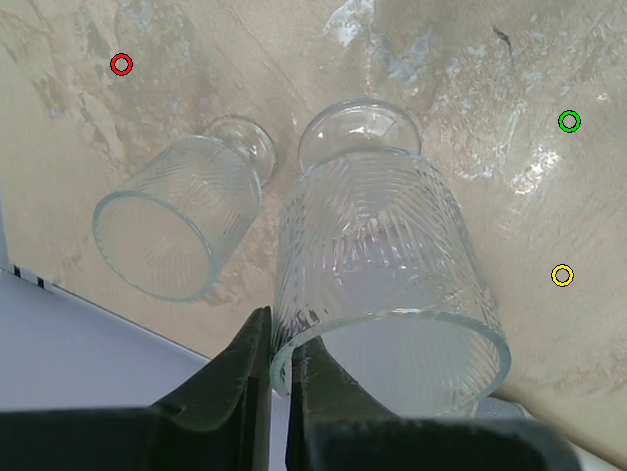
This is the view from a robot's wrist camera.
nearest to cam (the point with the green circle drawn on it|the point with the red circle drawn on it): the point with the green circle drawn on it
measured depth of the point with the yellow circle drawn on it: 11.5 inches
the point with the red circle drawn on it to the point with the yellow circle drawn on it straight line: 12.8 inches
